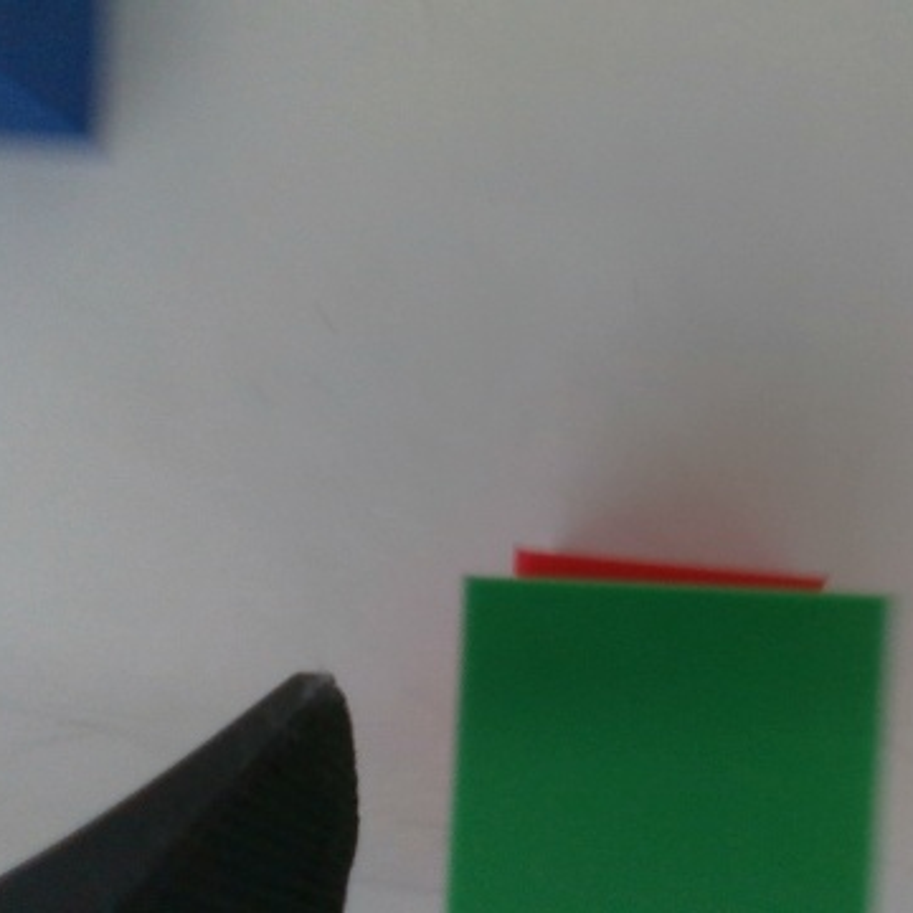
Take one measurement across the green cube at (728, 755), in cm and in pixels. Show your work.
Real size ≈ 5.1 cm
Edges: (460, 744), (876, 762)
Size in the image = √((876 − 460)² + (762 − 744)²) = 416 px
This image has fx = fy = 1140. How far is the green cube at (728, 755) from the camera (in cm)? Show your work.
Distance = focal length × real size ÷ size in the image = 1140 × 5.1 ÷ 416 = 14.0 cm
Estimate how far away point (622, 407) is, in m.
0.239
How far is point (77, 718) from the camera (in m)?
0.233
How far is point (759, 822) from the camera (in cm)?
13.8
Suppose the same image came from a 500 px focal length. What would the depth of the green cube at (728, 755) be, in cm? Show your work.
Distance = focal length × real size ÷ size in the image = 500 × 5.1 ÷ 416 = 6.1 cm
